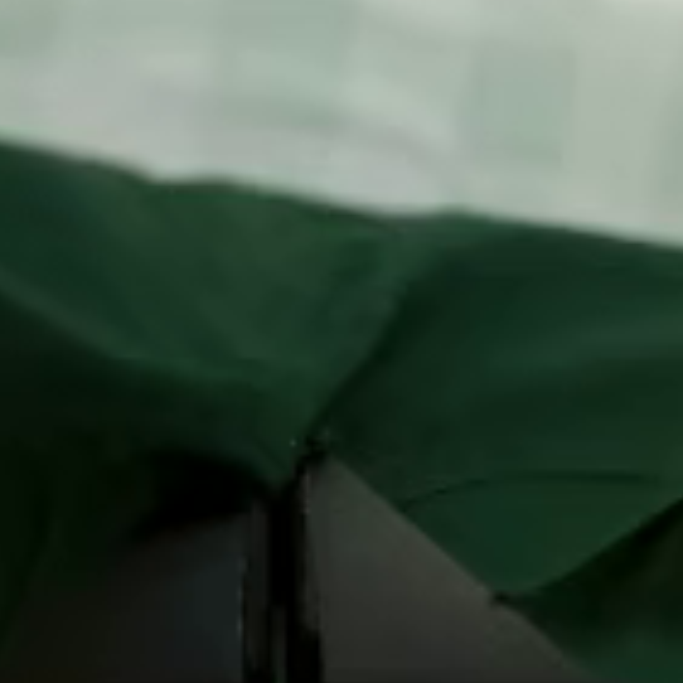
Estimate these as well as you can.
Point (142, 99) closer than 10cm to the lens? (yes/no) No
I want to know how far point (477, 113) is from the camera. 32.2cm
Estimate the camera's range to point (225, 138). 28.6cm
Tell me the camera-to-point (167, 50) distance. 27.3cm
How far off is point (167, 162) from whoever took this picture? 27.9cm
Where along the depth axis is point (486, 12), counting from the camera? 31.6cm
